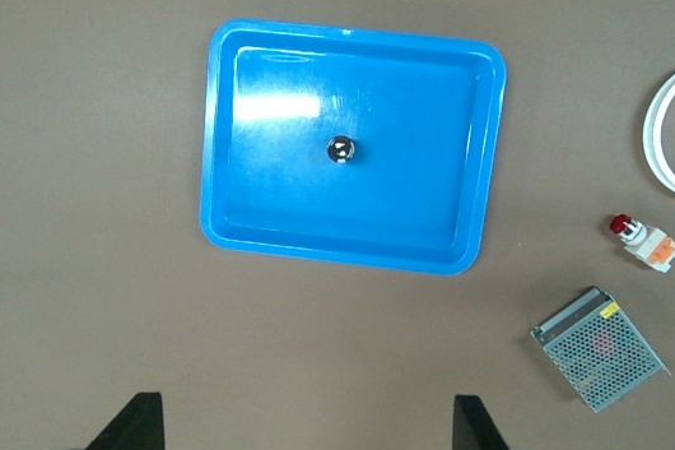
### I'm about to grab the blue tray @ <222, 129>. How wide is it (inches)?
13.2 in.

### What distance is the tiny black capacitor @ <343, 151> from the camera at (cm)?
54.4 cm.

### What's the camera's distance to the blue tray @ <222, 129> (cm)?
58.6 cm.

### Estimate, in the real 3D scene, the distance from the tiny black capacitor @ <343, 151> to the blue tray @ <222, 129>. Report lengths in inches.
6.0 in.

